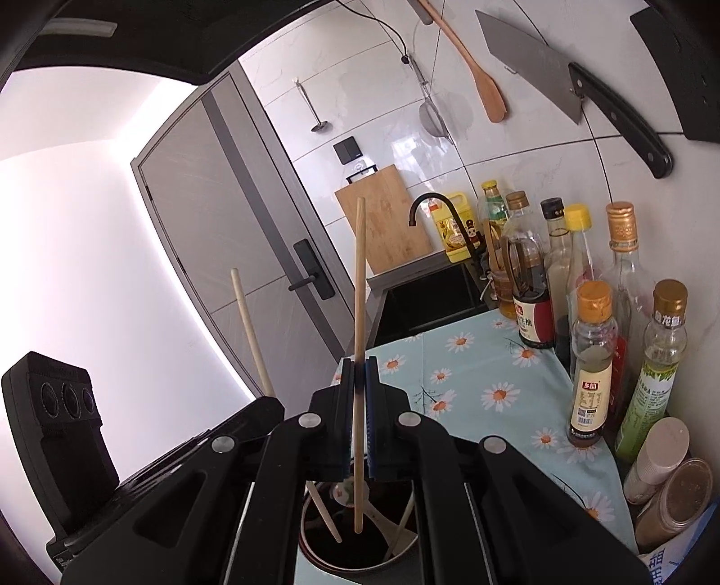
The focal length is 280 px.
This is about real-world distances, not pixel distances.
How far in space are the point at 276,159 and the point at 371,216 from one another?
47.3 cm

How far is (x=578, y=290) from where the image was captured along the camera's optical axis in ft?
0.588

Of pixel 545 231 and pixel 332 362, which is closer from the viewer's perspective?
pixel 545 231

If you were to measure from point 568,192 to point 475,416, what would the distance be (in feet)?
1.138

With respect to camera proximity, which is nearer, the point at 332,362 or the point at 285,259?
the point at 285,259

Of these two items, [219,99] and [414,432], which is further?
[219,99]

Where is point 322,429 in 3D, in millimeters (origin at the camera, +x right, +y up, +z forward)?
(-10, -39, 76)

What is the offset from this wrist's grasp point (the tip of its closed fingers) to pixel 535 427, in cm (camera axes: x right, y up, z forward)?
(23.3, -13.1, 14.8)

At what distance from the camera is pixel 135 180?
45.37 inches

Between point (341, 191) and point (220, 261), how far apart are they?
0.729 m

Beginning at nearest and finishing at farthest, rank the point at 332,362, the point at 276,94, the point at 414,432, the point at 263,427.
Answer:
the point at 414,432, the point at 263,427, the point at 276,94, the point at 332,362

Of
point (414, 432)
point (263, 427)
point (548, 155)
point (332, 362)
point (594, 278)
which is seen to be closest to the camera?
point (414, 432)

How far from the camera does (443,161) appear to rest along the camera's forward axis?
2.926 feet

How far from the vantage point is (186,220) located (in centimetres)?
121.8

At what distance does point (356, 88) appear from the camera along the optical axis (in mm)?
827

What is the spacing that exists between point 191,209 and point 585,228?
1.513 meters

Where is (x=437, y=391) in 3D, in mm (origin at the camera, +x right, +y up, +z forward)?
(139, -160, 444)

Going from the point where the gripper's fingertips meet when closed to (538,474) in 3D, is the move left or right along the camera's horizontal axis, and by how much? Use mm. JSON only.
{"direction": "right", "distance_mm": 46}

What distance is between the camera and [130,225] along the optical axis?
1132 millimetres

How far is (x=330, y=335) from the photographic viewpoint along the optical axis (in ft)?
4.325

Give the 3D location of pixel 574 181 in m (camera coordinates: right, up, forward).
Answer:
(0.277, 0.149, 0.246)

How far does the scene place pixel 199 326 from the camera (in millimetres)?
1452

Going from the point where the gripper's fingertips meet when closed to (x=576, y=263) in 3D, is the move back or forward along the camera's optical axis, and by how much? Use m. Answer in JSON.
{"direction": "forward", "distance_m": 0.111}

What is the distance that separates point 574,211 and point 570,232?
2.8cm

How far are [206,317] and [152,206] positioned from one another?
75.1cm

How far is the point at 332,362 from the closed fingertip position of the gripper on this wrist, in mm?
1294

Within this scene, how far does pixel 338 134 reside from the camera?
919mm
